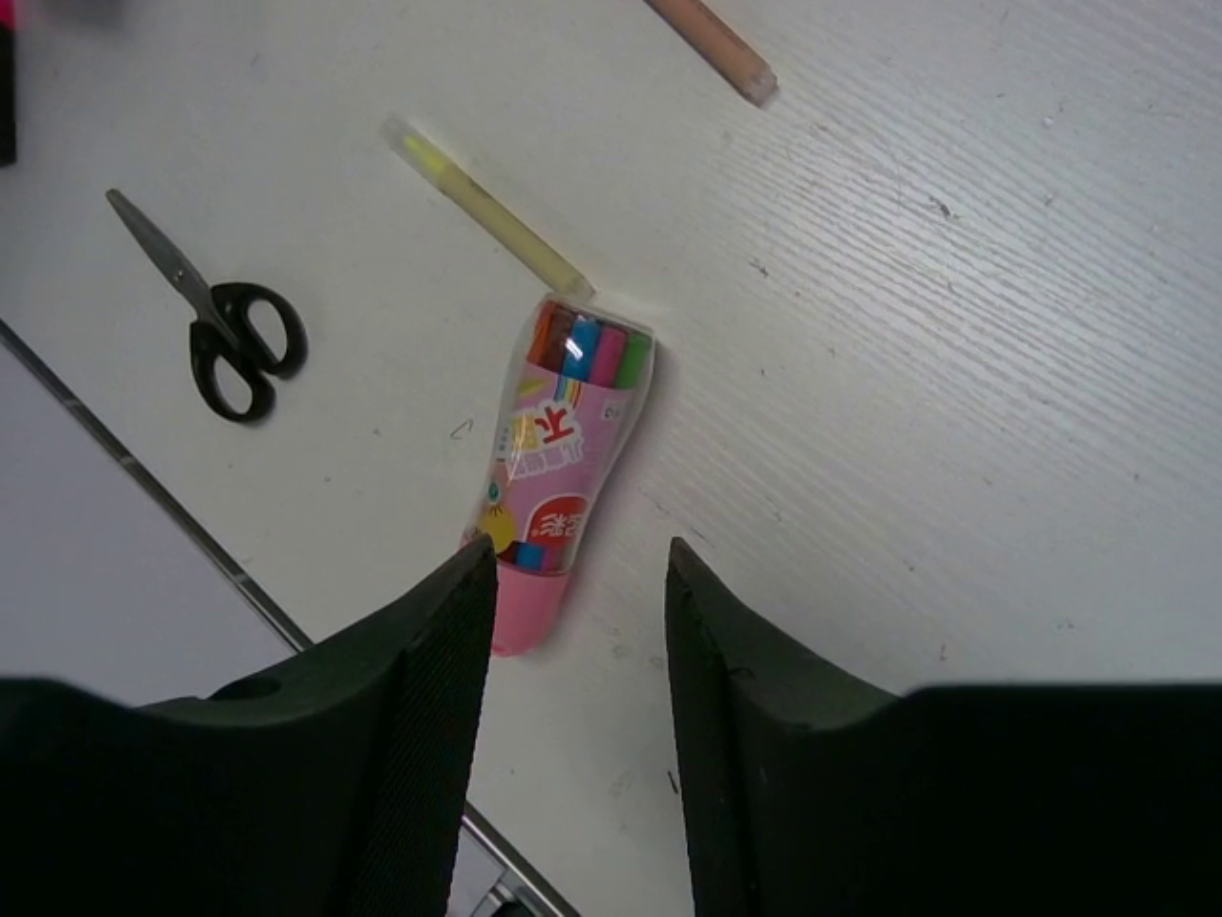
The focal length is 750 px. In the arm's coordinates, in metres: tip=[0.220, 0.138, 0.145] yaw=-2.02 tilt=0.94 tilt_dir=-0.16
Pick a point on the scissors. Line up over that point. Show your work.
Scissors: pixel (222, 333)
Going straight down, the gripper lands at: (727, 514)
Error right in the image ≈ -0.241 m
Error up in the image ≈ 0.080 m
Image right, in the arm's axes = (cos(yaw), sin(yaw)) = (cos(-2.02), sin(-2.02)) = (-0.434, -0.901)
Image up, in the arm's axes = (-sin(yaw), cos(yaw)) = (0.901, -0.434)
Move = error right × image right + error up × image up = -0.241 × (-0.434, -0.901) + 0.080 × (0.901, -0.434) = (0.177, 0.182) m
Target = tip + move = (0.220, 0.138) + (0.177, 0.182) = (0.397, 0.320) m
Distance to move = √(0.177² + 0.182²) = 0.254 m
Lined up to begin with (within 0.02 m)? 0.254 ≥ 0.02, so no
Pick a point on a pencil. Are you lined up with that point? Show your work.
Pencil: pixel (711, 46)
Going straight down, the gripper lands at: (727, 514)
Error right in the image ≈ -0.003 m
Error up in the image ≈ 0.167 m
Image right, in the arm's axes = (cos(yaw), sin(yaw)) = (cos(-2.02), sin(-2.02)) = (-0.434, -0.901)
Image up, in the arm's axes = (-sin(yaw), cos(yaw)) = (0.901, -0.434)
Move = error right × image right + error up × image up = -0.003 × (-0.434, -0.901) + 0.167 × (0.901, -0.434) = (0.152, -0.070) m
Target = tip + move = (0.220, 0.138) + (0.152, -0.070) = (0.372, 0.068) m
Distance to move = √(0.152² + (-0.070)²) = 0.167 m
Lined up (within 0.02 m)? 0.167 ≥ 0.02, so no
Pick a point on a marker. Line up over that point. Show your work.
Marker: pixel (401, 134)
Going straight down, the gripper lands at: (727, 514)
Error right in the image ≈ -0.140 m
Error up in the image ≈ 0.159 m
Image right, in the arm's axes = (cos(yaw), sin(yaw)) = (cos(-2.02), sin(-2.02)) = (-0.434, -0.901)
Image up, in the arm's axes = (-sin(yaw), cos(yaw)) = (0.901, -0.434)
Move = error right × image right + error up × image up = -0.140 × (-0.434, -0.901) + 0.159 × (0.901, -0.434) = (0.204, 0.057) m
Target = tip + move = (0.220, 0.138) + (0.204, 0.057) = (0.424, 0.195) m
Distance to move = √(0.204² + 0.057²) = 0.212 m
Lined up to begin with (within 0.02 m)? 0.212 ≥ 0.02, so no
